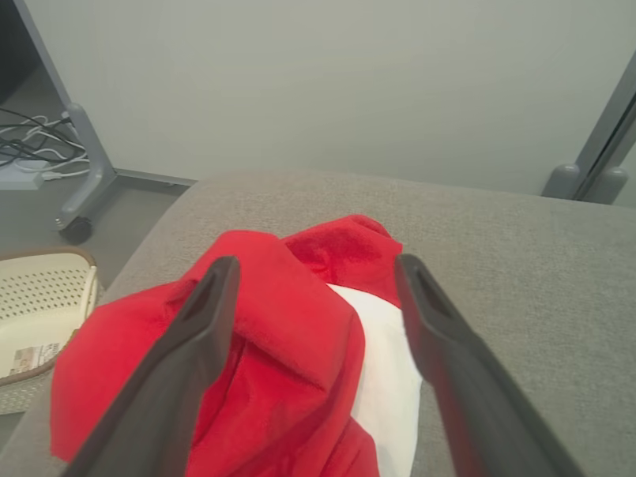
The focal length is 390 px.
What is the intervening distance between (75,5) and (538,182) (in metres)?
0.852

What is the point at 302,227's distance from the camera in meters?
0.366

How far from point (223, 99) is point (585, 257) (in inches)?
24.34

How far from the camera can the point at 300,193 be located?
41.2 centimetres

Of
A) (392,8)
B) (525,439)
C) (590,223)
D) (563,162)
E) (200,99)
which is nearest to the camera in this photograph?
(525,439)

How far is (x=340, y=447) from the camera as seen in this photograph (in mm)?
185

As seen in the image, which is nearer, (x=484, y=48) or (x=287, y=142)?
(x=484, y=48)

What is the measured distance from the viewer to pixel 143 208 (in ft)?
3.133

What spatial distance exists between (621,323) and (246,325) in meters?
0.280

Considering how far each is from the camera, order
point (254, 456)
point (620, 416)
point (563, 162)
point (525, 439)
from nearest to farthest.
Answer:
point (525, 439)
point (254, 456)
point (620, 416)
point (563, 162)

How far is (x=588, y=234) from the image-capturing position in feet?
1.161

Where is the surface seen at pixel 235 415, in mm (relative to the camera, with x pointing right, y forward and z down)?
(-37, 173, 79)

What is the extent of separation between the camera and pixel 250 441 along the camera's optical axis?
16.5 centimetres

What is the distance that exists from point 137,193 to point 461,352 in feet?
3.449

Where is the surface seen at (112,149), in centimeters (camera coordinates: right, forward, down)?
(-47.1, 88.8, -20.4)

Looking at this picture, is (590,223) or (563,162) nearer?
(590,223)

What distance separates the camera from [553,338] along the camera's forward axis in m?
0.272

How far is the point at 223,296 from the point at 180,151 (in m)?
0.819

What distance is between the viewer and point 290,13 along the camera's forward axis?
1.878ft

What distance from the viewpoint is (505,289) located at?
0.304 m

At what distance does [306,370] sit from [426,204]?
267mm

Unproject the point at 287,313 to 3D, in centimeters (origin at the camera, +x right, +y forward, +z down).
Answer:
(-1.4, 18.1, 3.5)

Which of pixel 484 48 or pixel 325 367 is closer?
pixel 325 367
